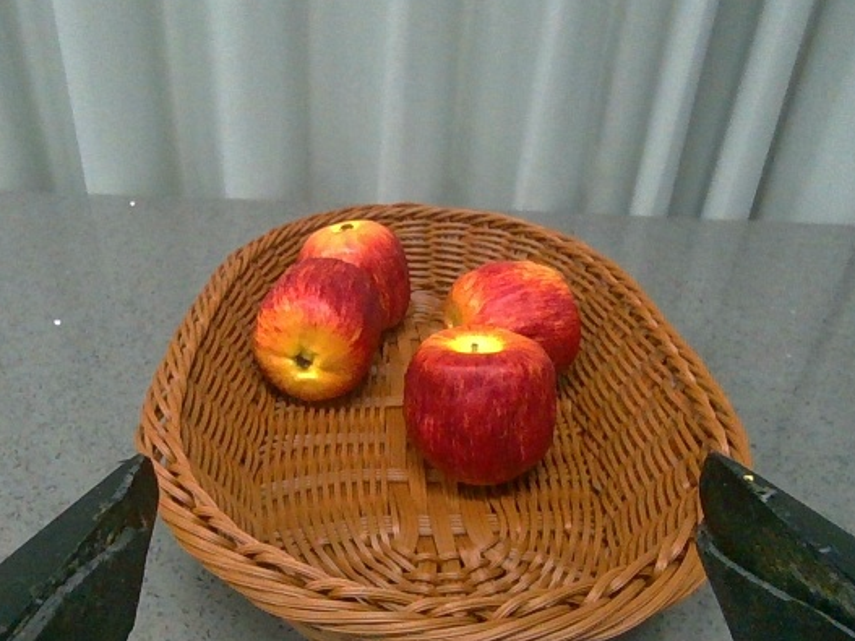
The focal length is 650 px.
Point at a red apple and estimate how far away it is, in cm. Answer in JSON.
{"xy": [362, 242], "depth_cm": 37.8}
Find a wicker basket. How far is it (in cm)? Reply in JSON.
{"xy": [430, 583], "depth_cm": 24.6}
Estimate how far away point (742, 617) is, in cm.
8.8
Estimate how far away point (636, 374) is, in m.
0.315
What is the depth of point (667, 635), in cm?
24.5
